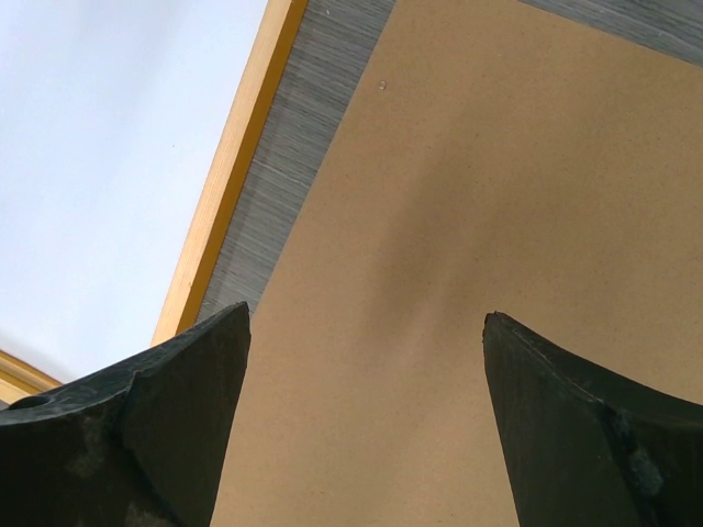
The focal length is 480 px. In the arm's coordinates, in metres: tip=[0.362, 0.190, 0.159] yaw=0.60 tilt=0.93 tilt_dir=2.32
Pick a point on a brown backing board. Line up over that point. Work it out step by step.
Brown backing board: at (561, 186)
Spot straight below the gripper: (414, 300)
Offset right in the image ≈ 0.085 m
Offset up in the image ≈ 0.066 m
Image right, in the arm's axes = (cos(yaw), sin(yaw)) = (cos(0.60), sin(0.60)) = (0.825, 0.565)
Image up, in the arm's axes = (-sin(yaw), cos(yaw)) = (-0.565, 0.825)
Move = offset right * image right + offset up * image up = 0.085 * (0.825, 0.565) + 0.066 * (-0.565, 0.825) = (0.033, 0.102) m
New position = tip + move = (0.362, 0.190) + (0.033, 0.102) = (0.395, 0.292) m
Distance to move = sqrt(0.033^2 + 0.102^2) = 0.107 m
Lined up before the move (within 0.02 m)? 0.107 >= 0.02, so no
